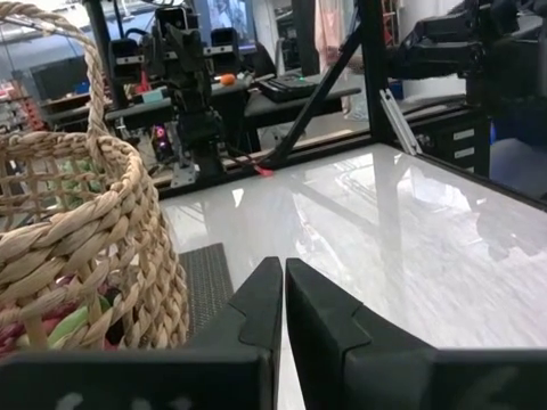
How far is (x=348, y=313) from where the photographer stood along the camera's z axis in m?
0.071

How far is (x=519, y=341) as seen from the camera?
24.9cm

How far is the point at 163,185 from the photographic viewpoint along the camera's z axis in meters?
0.590

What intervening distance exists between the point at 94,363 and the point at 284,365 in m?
0.250

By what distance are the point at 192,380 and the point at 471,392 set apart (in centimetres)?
2.7

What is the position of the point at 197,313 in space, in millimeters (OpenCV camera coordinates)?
(-66, 94, 315)

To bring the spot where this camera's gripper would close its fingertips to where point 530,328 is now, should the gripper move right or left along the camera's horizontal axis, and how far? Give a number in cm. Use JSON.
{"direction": "right", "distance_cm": 16.9}

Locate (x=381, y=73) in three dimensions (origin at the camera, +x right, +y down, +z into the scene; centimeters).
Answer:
(20.5, -25.1, 71.9)

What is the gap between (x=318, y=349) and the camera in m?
0.071

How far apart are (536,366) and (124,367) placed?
3.9cm

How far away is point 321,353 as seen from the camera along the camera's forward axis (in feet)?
0.227

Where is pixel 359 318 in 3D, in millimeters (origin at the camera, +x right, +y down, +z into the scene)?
(16, 21, 69)

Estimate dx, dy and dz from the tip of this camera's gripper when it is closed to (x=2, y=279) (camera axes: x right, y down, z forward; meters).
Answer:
(-0.111, 0.010, 0.029)

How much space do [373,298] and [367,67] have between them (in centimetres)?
54.3

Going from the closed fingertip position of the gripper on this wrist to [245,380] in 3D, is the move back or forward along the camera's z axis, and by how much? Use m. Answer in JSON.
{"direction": "back", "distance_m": 0.075}

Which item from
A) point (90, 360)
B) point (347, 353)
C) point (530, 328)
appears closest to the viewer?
point (90, 360)

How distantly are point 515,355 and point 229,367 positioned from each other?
0.027 m

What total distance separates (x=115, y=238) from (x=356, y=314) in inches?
5.89

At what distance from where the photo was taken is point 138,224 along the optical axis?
20.6cm

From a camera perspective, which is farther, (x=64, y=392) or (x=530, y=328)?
(x=530, y=328)

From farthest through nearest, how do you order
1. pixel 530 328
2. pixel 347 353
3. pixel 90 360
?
pixel 530 328 > pixel 347 353 > pixel 90 360

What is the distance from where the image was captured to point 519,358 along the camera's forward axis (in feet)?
0.119

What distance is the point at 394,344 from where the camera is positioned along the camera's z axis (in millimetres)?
60

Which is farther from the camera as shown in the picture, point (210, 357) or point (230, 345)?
point (230, 345)

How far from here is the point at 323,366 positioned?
0.226 ft

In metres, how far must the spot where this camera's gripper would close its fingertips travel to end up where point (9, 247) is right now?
0.112
